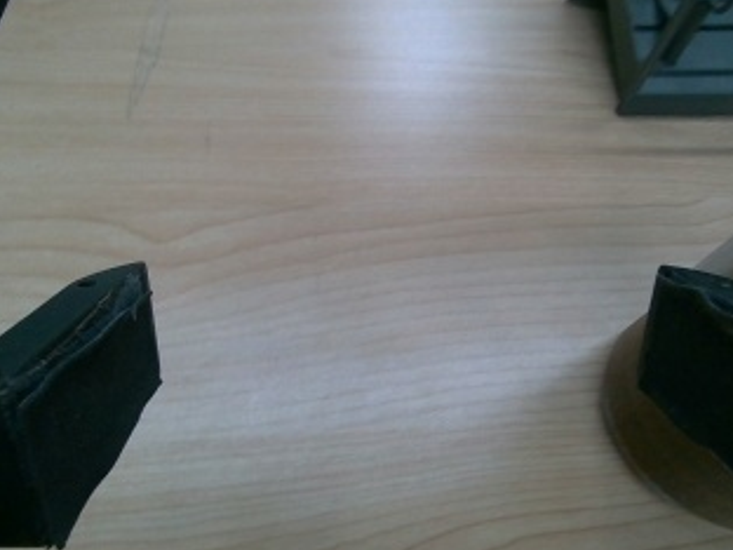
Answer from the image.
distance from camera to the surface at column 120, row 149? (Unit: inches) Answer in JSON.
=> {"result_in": 8.1}
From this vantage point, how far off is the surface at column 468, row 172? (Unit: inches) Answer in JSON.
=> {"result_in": 8.4}
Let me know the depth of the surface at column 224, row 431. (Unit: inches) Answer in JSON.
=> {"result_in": 6.1}
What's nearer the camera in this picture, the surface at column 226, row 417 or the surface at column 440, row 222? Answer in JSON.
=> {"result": "surface at column 226, row 417"}
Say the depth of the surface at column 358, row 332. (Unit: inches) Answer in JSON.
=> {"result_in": 6.9}
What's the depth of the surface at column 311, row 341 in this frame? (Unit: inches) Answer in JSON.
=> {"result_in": 6.7}
